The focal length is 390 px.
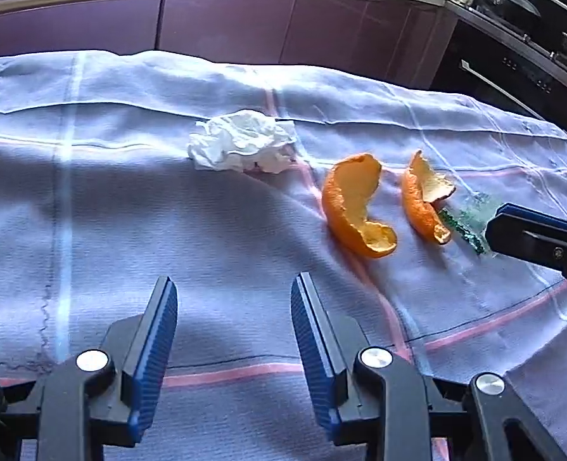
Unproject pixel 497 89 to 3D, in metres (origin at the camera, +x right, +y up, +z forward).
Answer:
(0.925, 0.557, 1.388)

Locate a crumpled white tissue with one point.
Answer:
(243, 149)

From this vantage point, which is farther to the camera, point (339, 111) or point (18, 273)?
point (339, 111)

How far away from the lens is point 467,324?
0.721 ft

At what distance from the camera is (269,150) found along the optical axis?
23.7 cm

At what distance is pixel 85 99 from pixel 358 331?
24.1 cm

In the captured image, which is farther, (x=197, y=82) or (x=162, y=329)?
(x=197, y=82)

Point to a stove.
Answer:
(565, 31)

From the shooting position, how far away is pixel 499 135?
17.98 inches

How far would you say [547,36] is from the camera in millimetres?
1295

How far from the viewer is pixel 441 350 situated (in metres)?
0.20

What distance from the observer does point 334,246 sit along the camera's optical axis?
22.6cm

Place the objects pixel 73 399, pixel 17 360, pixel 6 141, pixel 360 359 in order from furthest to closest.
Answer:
1. pixel 6 141
2. pixel 17 360
3. pixel 360 359
4. pixel 73 399

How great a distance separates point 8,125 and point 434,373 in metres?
0.29

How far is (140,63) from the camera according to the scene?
28.6 centimetres

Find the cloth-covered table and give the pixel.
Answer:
(26, 221)

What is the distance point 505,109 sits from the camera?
141.2 cm

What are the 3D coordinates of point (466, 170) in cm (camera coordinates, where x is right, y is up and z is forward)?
(19.0, 5.6, 36.6)

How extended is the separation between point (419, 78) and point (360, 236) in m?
1.62

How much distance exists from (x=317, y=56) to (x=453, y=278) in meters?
0.85
